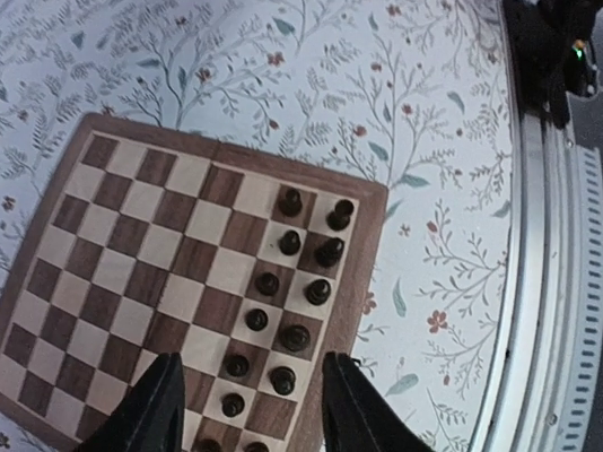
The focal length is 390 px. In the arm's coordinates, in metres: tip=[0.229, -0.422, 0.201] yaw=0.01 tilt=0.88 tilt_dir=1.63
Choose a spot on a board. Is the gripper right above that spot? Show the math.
Board: pixel (137, 236)
Where the gripper would land: (267, 353)
Error right in the picture: about -0.100 m
Error up in the picture: about 0.086 m
Picture right, in the arm's axes = (cos(yaw), sin(yaw)) = (cos(0.01), sin(0.01)) = (1.000, 0.010)
Picture up, in the arm's axes = (-sin(yaw), cos(yaw)) = (-0.010, 1.000)
Move = error right * picture right + error up * picture up = -0.100 * (1.000, 0.010) + 0.086 * (-0.010, 1.000) = (-0.101, 0.085) m
Target = tip + move = (0.229, -0.422) + (-0.101, 0.085) = (0.128, -0.337) m
Length of the move = sqrt((-0.101)^2 + 0.085^2) = 0.132 m
Lined up (within 0.02 m)? 0.132 >= 0.02, so no
